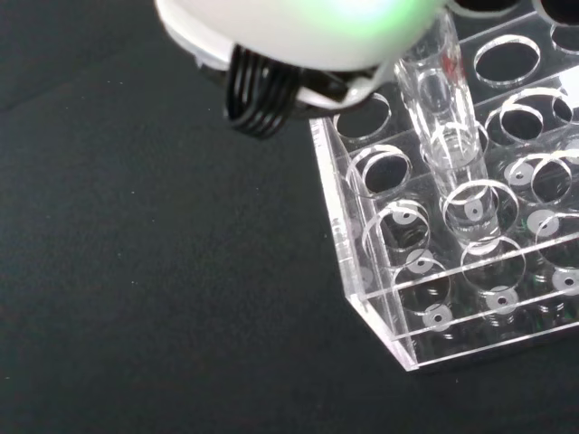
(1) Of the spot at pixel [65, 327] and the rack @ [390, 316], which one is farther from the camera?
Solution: the spot at pixel [65, 327]
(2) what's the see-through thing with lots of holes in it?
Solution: a test tube rack
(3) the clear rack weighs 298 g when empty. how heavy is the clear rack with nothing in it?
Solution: it weighs 298 g when empty.
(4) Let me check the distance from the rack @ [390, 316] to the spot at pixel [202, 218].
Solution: 13.4 cm
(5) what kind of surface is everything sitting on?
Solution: a plain black surface
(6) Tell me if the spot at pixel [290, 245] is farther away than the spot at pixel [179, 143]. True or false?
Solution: false
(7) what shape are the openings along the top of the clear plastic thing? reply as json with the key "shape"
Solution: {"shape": "round"}
